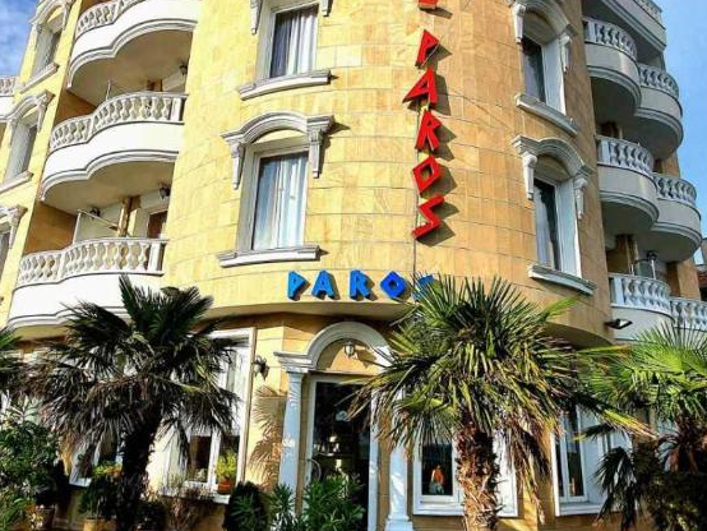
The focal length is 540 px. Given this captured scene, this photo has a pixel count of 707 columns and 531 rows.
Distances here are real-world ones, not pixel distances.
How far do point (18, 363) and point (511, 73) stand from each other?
1308 cm

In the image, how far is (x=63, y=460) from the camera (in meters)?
13.5

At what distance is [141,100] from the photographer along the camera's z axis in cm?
1423

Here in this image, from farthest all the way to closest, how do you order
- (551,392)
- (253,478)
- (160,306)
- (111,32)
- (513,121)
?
(111,32) > (513,121) > (253,478) > (160,306) > (551,392)

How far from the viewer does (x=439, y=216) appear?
11.0 m

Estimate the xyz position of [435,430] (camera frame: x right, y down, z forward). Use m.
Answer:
(1.08, 2.20, 7.22)

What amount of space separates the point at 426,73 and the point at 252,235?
5.12 m

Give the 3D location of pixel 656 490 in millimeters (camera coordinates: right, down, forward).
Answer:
(4361, 3253, 7972)

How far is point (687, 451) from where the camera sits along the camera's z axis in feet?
27.3

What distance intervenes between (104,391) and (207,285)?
4.31 m

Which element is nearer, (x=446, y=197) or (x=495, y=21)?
(x=446, y=197)

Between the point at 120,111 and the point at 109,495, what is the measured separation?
9.68m

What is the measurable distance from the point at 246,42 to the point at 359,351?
26.7 ft

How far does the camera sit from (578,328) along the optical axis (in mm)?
11820

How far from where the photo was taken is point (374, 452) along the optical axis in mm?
10375

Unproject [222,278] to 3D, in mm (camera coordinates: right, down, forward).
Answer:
(-2750, 279, 11182)

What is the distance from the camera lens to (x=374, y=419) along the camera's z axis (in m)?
7.29

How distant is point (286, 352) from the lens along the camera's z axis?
35.1ft

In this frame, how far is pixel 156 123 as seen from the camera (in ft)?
45.6

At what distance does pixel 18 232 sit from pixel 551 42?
16.5 metres

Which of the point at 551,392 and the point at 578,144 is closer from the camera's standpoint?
the point at 551,392

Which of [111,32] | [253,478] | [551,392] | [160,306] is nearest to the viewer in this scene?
[551,392]
